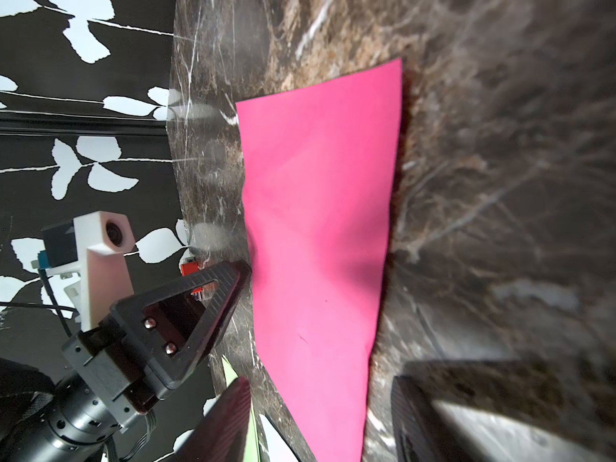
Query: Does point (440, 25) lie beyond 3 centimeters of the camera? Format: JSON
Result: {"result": true}
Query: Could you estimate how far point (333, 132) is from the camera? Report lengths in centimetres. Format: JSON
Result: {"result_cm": 10.5}
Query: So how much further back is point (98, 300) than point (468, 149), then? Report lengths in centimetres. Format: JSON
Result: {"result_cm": 12.7}
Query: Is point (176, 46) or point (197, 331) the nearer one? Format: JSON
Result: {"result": "point (197, 331)"}
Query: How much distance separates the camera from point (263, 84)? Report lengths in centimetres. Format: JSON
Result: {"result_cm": 15.5}
